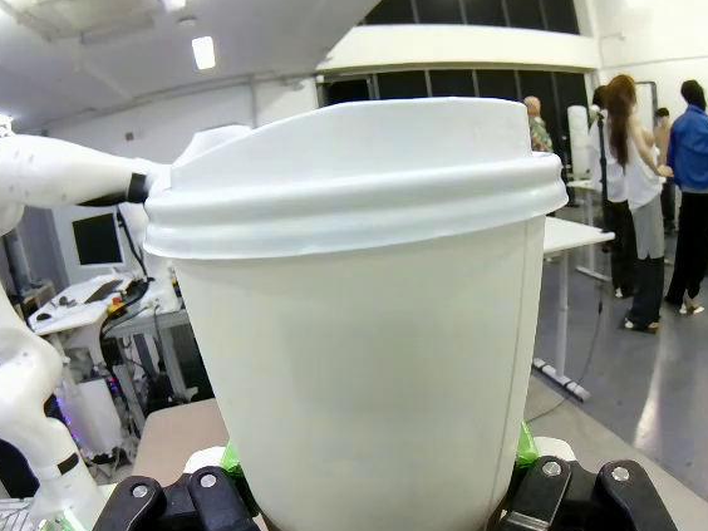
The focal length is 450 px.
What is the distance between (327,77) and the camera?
6.25m

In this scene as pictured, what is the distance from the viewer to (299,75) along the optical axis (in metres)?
6.10

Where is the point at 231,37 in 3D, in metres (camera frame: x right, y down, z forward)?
(-1.179, -2.230, 3.956)

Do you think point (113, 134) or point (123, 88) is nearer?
point (123, 88)

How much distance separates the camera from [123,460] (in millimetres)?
2220

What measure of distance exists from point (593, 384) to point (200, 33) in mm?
4062

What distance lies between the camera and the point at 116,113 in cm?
565.5

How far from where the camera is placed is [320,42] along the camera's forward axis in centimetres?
465.6

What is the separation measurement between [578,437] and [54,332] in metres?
2.65

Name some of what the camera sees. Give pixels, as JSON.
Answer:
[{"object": "cup", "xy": [365, 354]}]

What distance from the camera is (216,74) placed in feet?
17.71

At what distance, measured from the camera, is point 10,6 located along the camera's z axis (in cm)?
175.7

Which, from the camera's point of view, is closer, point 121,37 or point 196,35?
point 121,37

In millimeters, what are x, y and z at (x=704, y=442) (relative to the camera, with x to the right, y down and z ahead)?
(1555, 756, 1476)

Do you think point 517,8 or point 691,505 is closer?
point 691,505

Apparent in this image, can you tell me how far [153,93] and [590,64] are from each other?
22.192ft

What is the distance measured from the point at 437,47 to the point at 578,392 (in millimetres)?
5442

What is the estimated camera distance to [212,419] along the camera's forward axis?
886mm
